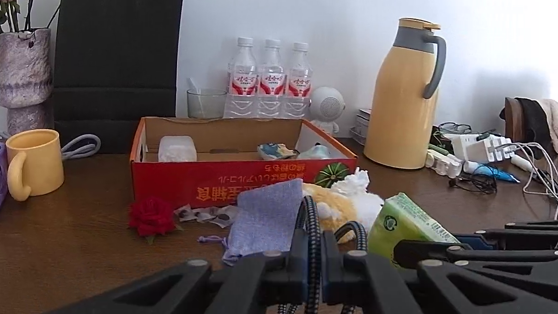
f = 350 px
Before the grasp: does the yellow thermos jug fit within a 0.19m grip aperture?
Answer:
yes
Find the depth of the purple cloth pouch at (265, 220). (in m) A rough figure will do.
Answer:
0.43m
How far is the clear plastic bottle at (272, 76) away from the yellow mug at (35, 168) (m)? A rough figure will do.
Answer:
0.50m
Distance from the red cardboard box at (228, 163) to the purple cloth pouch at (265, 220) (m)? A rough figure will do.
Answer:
0.09m
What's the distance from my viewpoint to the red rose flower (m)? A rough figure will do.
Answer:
0.37m
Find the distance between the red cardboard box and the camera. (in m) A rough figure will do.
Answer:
0.45m
